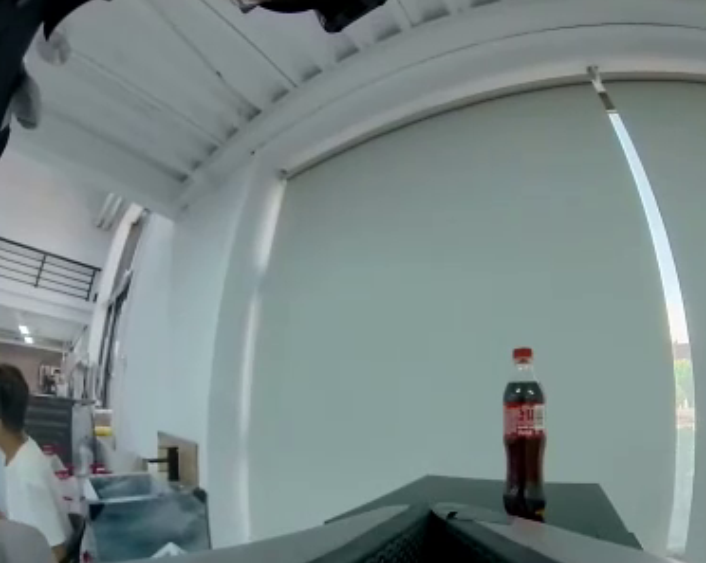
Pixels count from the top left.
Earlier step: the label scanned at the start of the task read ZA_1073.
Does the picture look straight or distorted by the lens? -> Distorted, with curved wide-angle lines
Measured from the camera, is the surface at <238, 171> farther than the surface at <500, 378>? Return a boolean. -> True
What is the Euclidean distance between the surface at <325, 141> and the bottle located at <526, 435>? Round it. Answer in a sentence. -> The 3D distance between the surface at <325, 141> and the bottle located at <526, 435> comes to 68 inches.
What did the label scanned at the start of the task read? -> ZA_1073
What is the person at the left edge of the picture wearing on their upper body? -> The person at the left edge is wearing a white top.
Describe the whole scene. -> A bottle of dark soda with a red cap stands on a dark surface in front of large pale window blinds. A person with dark hair is at the left, near some cluttered items, and a railing is visible above. The room has white walls and a high, ribbed white ceiling.
